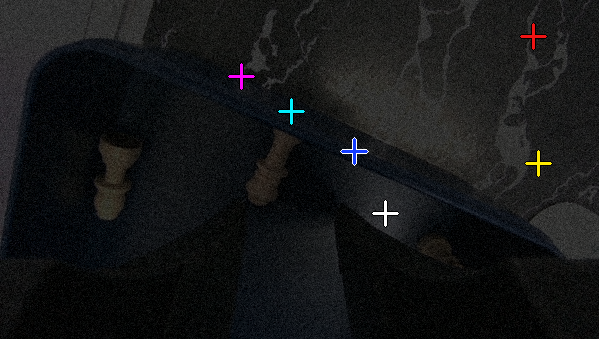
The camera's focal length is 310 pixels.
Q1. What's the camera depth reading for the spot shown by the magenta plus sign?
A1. 138mm

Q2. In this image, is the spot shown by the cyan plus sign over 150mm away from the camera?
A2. No

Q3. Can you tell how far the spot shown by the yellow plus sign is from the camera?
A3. 147mm

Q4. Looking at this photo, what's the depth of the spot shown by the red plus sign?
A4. 130mm

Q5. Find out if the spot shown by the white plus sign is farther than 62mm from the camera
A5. Yes

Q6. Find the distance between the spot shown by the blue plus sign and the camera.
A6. 89mm

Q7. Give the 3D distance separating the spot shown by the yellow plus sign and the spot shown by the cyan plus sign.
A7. 129mm

